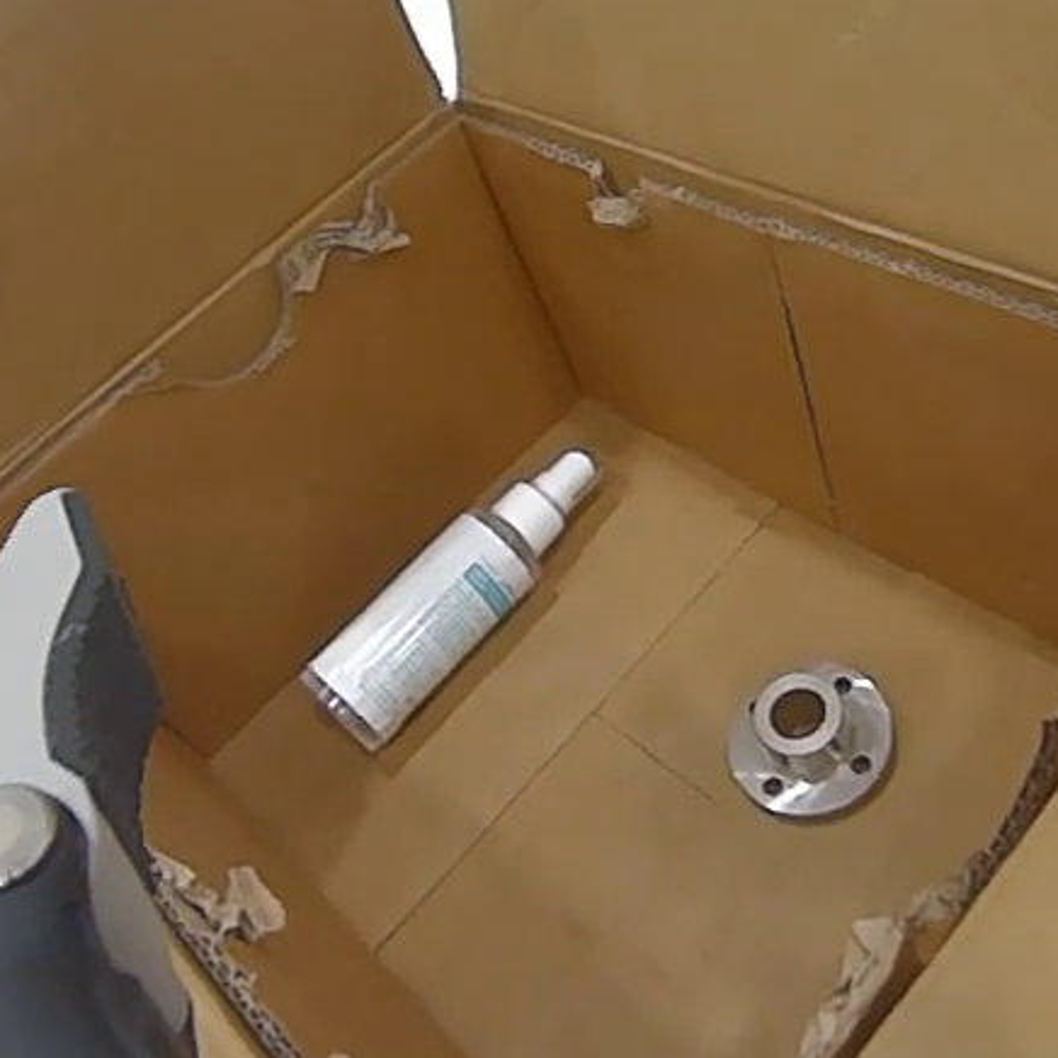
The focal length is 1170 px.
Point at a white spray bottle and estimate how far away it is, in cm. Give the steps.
Position in the image: (450, 619)
Endpoints: (335, 717), (594, 458)
Span in pixels = sqrt((594 - 335)^2 + (717 - 458)^2) = 366 px
True span ≈ 13.8 cm
Distance from the camera = focal length * true span / span in pixels = 1170 * 13.8 / 366 = 44.1 cm
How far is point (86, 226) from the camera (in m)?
0.347
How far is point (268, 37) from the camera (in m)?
0.369
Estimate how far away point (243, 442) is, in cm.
40.5
